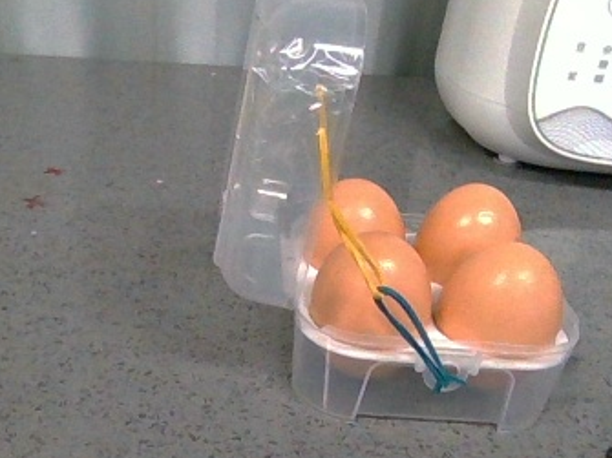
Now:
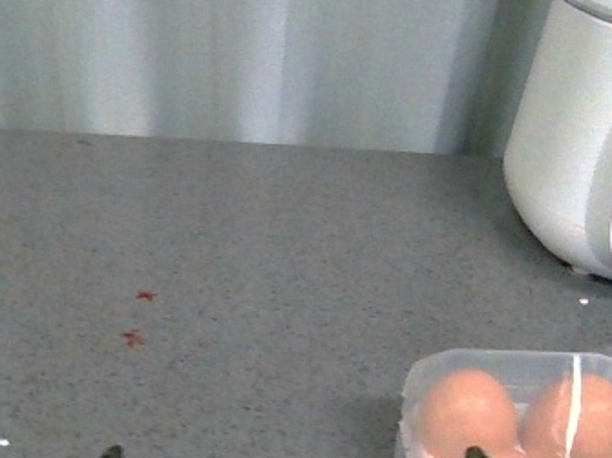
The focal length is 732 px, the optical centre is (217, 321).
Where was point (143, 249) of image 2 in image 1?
[59, 138]
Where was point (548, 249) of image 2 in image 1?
[474, 138]
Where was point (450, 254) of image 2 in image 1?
[375, 146]
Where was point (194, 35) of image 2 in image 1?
out of view
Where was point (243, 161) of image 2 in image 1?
[178, 77]
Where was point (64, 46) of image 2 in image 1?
out of view
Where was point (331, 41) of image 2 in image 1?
out of view
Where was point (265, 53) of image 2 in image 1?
out of view
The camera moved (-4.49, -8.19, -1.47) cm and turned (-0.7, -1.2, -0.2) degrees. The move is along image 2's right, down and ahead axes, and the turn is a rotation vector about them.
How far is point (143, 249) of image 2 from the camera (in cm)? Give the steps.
Match in image 1: (59, 138)
Lens distortion: small
Corrected for the turn = (59, 138) rotated by (0.7, 1.2, 0.2) degrees = (75, 129)
Parallax in y = 129 - 249 = -120 px
Pixels from centre = 129 - 321 = -192 px
Depth = (focal length · move down - pixels from centre · move ahead) / parallax = (732 · (-8.19) - (-192) · (-1.47)) / (-120) = (-5995.08 - 282.24) / (-120) = -6277.32 / (-120) = 52.3 cm
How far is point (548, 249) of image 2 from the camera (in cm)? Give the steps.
Match in image 1: (474, 138)
Lens distortion: small
Corrected for the turn = (474, 138) rotated by (0.7, 1.2, 0.2) degrees = (493, 128)
Parallax in y = 128 - 249 = -121 px
Pixels from centre = 128 - 321 = -193 px
Depth = (focal length · move down - pixels from centre · move ahead) / parallax = (732 · (-8.19) - (-193) · (-1.47)) / (-121) = (-5995.08 - 283.71) / (-121) = -6278.79 / (-121) = 51.9 cm
